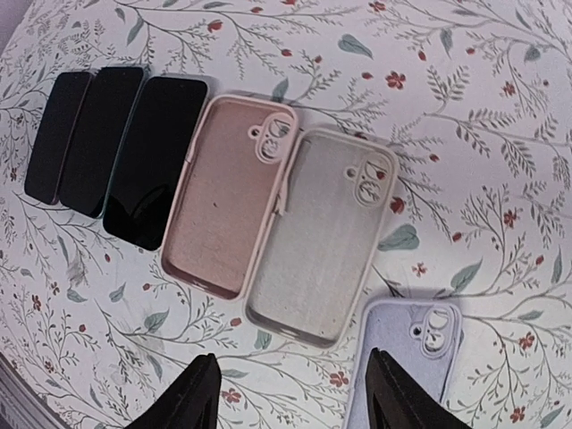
> Determine if the beige case seen at <322, 232> is positioned left of the end effector.
a) Yes b) No
b
> Along the approach direction, how far is the pink phone case seen at <228, 192> past the fingertips?
a) 7.4 cm b) 29.9 cm c) 3.7 cm d) 14.8 cm
d
> Please give the horizontal and the vertical move that line up the jaws with the pink phone case seen at <228, 192>.
a) 4.5 cm right; 0.5 cm up b) 4.5 cm left; 0.5 cm up
b
> Quick one: depth of the beige case seen at <322, 232>?
a) 5.8 cm b) 21.5 cm c) 11.2 cm
b
